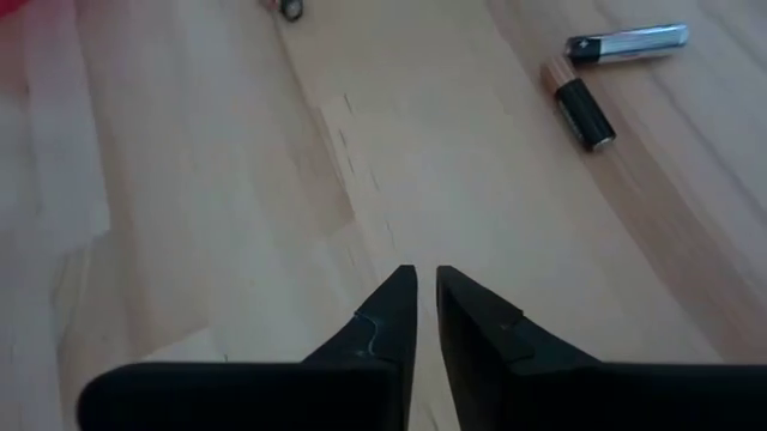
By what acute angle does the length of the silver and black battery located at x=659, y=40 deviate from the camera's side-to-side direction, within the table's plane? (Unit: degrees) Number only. 1
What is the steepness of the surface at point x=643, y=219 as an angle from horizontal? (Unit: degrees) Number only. 0
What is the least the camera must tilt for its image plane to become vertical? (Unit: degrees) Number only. 70
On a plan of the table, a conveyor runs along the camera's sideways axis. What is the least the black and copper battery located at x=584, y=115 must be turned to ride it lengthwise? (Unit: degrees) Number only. 70
